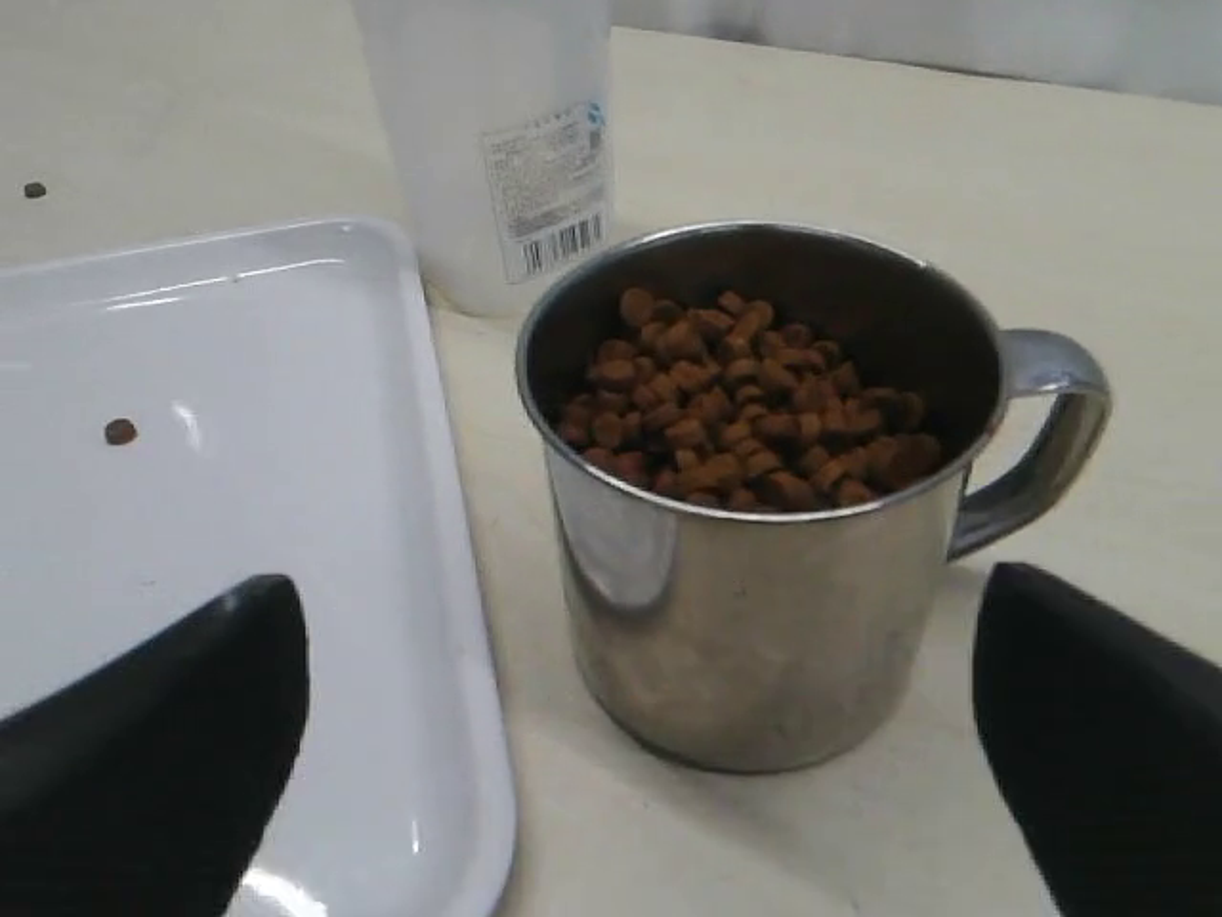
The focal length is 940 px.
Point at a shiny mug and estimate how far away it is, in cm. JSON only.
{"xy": [749, 640], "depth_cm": 15.6}
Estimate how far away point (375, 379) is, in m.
0.288
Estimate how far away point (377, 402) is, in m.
0.279
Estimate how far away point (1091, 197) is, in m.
0.355
